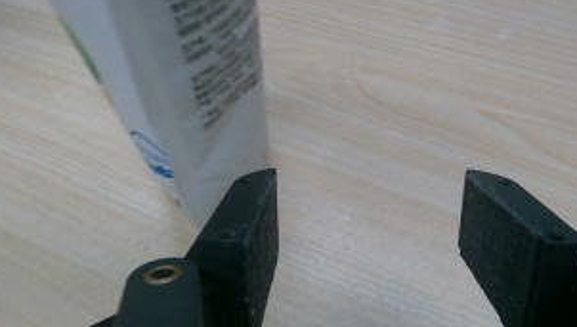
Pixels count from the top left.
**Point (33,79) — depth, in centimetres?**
23.2 centimetres, roughly.

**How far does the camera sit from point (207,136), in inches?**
The camera is 4.9 inches from point (207,136).

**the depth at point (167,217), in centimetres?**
I'd say 16.9 centimetres.

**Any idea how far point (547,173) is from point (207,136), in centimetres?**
I get 14.9 centimetres.

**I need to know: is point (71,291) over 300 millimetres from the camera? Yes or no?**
no

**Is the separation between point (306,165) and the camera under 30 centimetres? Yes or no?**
yes

